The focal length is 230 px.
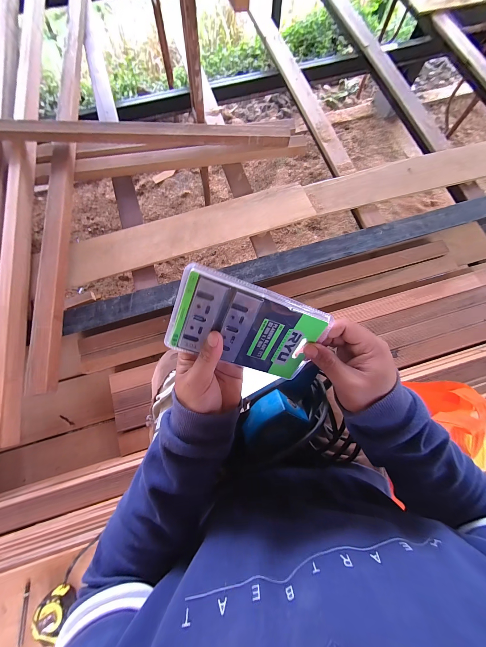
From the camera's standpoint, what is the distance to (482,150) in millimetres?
1085

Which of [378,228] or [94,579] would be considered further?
[378,228]

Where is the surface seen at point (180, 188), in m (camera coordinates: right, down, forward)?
(-0.585, -1.266, 2.200)

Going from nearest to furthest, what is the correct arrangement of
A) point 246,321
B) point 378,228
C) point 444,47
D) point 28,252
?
point 246,321
point 28,252
point 378,228
point 444,47

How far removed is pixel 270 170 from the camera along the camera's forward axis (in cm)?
228.3

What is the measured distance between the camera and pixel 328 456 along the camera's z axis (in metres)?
0.368

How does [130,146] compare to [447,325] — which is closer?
[447,325]

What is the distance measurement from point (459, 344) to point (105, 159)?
67.74 inches

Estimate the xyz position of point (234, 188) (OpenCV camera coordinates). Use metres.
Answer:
(-0.041, -0.624, 1.081)

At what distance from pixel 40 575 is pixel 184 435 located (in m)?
0.631

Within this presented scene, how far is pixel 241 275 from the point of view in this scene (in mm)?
946

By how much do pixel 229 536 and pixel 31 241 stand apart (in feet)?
3.845

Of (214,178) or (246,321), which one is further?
(214,178)

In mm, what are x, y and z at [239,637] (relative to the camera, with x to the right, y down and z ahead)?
(-2, 227, 169)

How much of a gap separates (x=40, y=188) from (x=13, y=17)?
1157mm

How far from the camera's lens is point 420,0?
1.465 metres

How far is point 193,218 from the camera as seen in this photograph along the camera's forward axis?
981mm

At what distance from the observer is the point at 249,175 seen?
2237 mm

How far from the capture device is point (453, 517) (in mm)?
252

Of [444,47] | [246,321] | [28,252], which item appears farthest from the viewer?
[444,47]

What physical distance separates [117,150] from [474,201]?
1668mm

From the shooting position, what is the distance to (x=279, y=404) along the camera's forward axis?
290mm

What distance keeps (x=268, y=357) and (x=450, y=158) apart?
1512 millimetres
